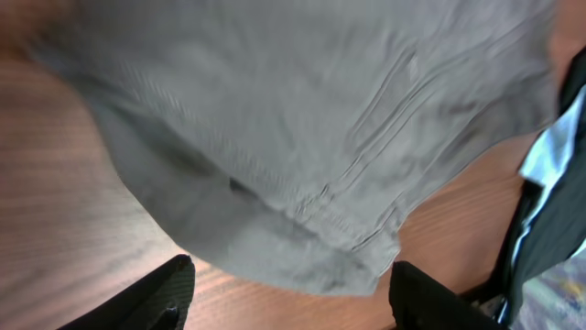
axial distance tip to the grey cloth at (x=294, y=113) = 11.4 centimeters.
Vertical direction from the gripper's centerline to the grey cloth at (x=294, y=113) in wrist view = Up.
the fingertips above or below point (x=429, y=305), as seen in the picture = Above.
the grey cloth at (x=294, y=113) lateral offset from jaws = 0.1 centimeters right.
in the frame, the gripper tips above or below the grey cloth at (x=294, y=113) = Below.
